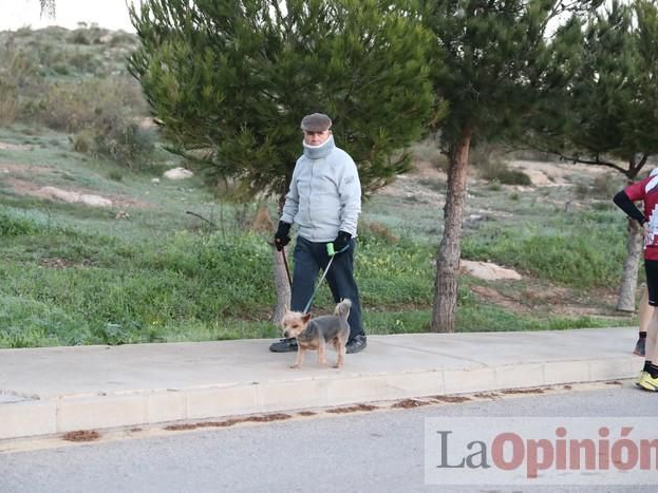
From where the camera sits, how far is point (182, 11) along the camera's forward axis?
10896 millimetres

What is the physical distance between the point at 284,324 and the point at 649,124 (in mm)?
10138

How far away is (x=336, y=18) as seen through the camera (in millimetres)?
10470

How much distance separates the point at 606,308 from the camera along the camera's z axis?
1765cm

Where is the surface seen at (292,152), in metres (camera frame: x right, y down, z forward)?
(-0.40, -1.01, 10.86)

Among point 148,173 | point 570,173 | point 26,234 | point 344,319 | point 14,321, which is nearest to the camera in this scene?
point 344,319

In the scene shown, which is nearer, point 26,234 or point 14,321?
point 14,321

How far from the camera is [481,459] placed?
6.06 m

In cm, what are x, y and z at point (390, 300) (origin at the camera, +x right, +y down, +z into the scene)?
(92, 81, 1529)

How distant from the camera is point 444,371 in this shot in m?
8.20

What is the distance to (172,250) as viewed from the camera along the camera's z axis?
14.8 m

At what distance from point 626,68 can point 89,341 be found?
26.1ft

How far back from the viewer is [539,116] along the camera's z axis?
40.9ft

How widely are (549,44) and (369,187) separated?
107 inches

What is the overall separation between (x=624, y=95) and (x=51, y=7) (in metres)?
8.88

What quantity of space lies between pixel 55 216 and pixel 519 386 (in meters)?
11.1

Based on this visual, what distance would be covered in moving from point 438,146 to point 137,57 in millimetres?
4229

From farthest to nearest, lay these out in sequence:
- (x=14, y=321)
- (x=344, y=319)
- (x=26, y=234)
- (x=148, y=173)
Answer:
1. (x=148, y=173)
2. (x=26, y=234)
3. (x=14, y=321)
4. (x=344, y=319)

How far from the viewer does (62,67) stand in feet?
156

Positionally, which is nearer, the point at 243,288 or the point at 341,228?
the point at 341,228

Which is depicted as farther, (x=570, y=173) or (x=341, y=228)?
(x=570, y=173)

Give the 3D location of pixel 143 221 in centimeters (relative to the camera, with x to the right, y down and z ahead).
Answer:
(-348, -47, 1894)

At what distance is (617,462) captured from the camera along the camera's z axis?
6.10 metres
